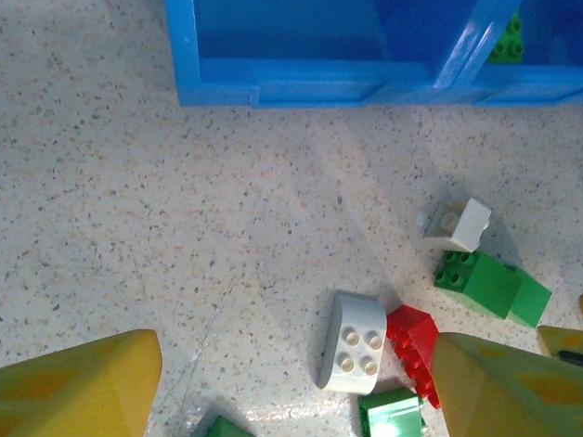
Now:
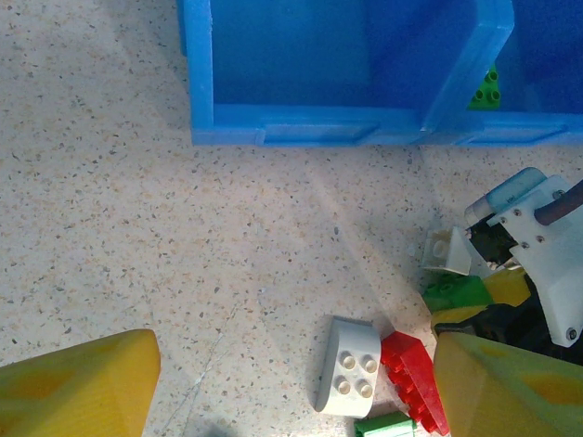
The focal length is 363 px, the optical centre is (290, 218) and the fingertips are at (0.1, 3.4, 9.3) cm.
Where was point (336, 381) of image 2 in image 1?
[338, 358]
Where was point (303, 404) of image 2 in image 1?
[304, 381]
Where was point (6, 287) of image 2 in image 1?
out of view
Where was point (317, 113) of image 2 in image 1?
[318, 68]
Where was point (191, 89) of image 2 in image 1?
[172, 39]
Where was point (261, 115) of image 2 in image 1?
[254, 71]
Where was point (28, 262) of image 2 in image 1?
[9, 236]
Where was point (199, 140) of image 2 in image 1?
[186, 100]
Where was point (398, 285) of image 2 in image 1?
[406, 257]
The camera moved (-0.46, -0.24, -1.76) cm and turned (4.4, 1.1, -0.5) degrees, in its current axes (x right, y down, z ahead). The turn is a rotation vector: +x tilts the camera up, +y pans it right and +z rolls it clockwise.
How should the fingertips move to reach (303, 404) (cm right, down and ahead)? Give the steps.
Match in image 1: (304, 381)
Lens distortion: small, but the parallax is too slight for a reliable depth
Estimated depth ~ 24.8 cm
Right of the camera ~ 0.9 cm
Down from the camera ~ 12.9 cm
From the fingertips = (right, down, depth) - fingertips = (0.9, 12.9, 24.8) - (0.1, 3.4, 9.3) = (0.8, 9.5, 15.5) cm
Between the fingers? no
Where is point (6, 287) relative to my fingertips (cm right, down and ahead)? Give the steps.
Match in image 1: out of view, so can't triangulate
Estimated depth ~ 21.3 cm
Right of the camera ~ -16.9 cm
Down from the camera ~ 4.1 cm
From the fingertips = (right, down, depth) - fingertips = (-16.9, 4.1, 21.3) - (0.1, 3.4, 9.3) = (-17.0, 0.7, 12.0) cm
Between the fingers? no
